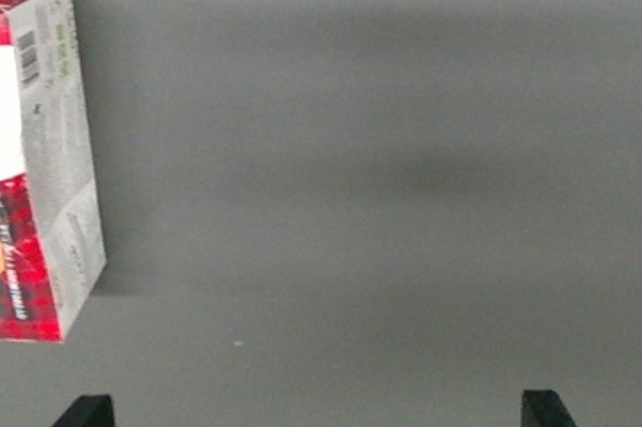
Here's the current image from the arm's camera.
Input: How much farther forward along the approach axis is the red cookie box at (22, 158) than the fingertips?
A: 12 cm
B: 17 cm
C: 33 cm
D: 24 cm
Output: D
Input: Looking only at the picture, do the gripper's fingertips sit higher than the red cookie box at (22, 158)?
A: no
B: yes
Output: A
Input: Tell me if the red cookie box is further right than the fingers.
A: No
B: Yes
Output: A
